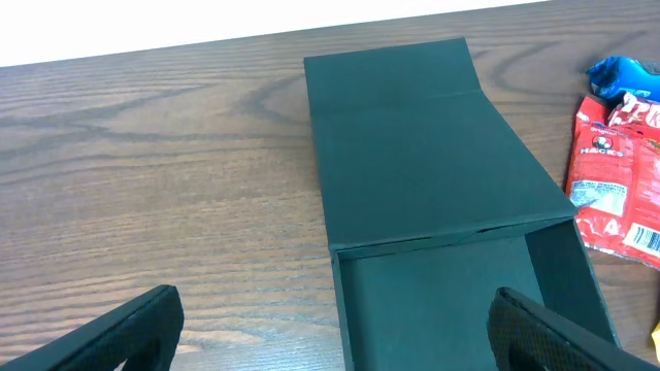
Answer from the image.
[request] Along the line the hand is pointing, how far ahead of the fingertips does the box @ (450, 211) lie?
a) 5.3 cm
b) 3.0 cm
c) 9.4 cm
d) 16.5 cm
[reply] d) 16.5 cm
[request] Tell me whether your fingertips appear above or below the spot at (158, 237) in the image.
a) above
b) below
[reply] b) below
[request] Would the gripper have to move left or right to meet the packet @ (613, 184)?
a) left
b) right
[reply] b) right
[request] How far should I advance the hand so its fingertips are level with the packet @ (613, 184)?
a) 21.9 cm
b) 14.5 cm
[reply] a) 21.9 cm
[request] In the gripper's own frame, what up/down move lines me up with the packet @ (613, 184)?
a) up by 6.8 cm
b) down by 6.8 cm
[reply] b) down by 6.8 cm
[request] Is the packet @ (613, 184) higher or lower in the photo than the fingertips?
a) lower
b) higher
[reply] b) higher
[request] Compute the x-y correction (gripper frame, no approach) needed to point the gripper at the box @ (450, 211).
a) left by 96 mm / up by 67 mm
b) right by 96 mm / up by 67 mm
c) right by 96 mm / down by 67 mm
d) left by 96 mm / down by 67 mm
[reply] c) right by 96 mm / down by 67 mm
